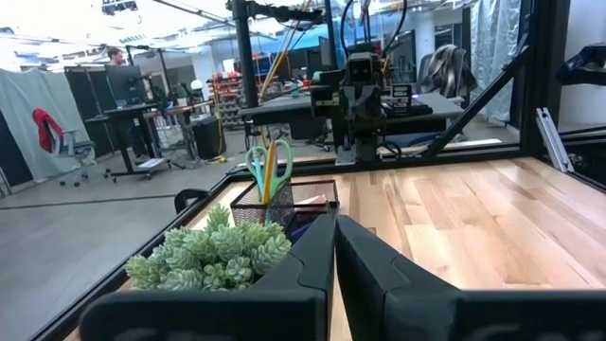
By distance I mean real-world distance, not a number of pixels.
From point (105, 285) to point (326, 98) it is 469 millimeters.
Point (105, 285) sits 420 millimeters from the camera.
From the viewpoint of this photo, point (326, 98) is 593 millimeters away.
